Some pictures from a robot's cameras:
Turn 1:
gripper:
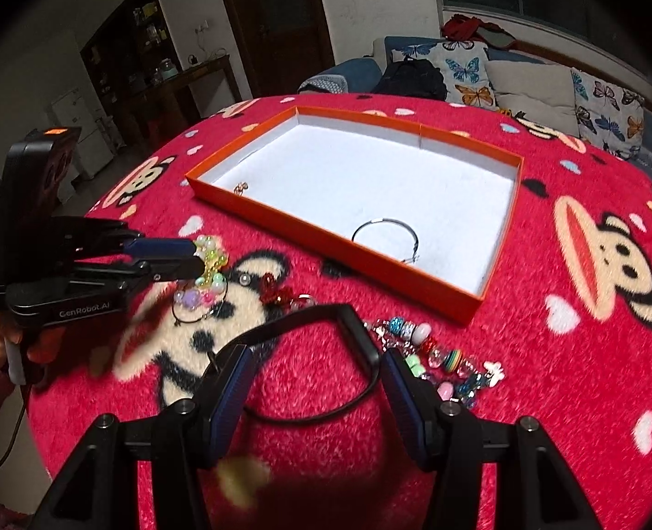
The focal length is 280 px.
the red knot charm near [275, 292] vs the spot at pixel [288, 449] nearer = The spot at pixel [288, 449]
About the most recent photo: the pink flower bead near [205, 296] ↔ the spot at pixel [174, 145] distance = 435 millimeters
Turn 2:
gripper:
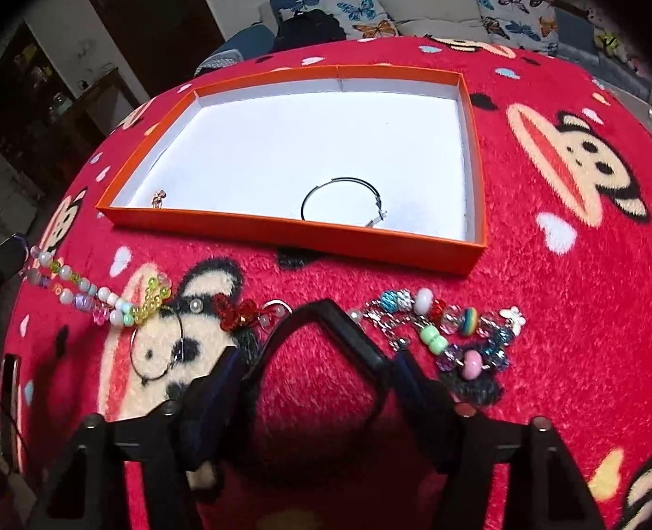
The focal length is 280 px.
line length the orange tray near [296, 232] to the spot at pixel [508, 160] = 164 millimeters
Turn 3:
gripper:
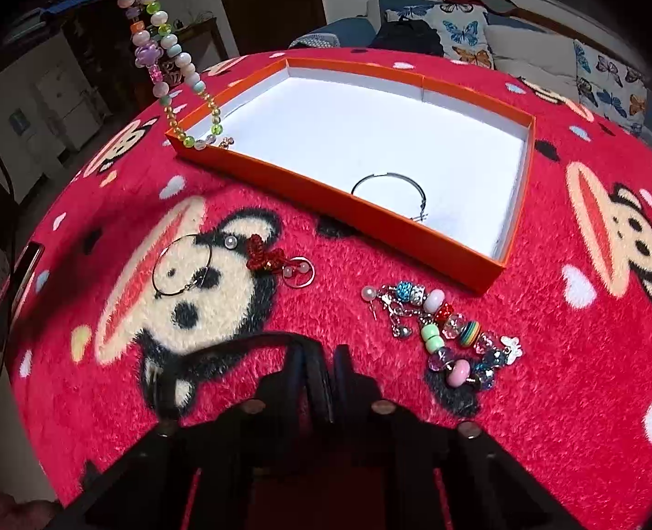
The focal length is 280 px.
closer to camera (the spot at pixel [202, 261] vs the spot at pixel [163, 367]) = The spot at pixel [163, 367]
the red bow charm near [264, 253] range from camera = 157 millimeters
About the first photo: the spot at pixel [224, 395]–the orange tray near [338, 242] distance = 119 millimeters
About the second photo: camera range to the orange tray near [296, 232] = 141 millimeters
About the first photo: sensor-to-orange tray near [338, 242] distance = 175 millimeters
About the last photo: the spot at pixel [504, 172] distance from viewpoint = 181 millimeters
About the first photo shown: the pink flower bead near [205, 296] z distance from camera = 190 millimeters
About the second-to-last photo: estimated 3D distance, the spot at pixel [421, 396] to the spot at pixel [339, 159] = 162 millimeters
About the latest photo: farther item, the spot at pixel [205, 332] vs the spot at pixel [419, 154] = The spot at pixel [419, 154]
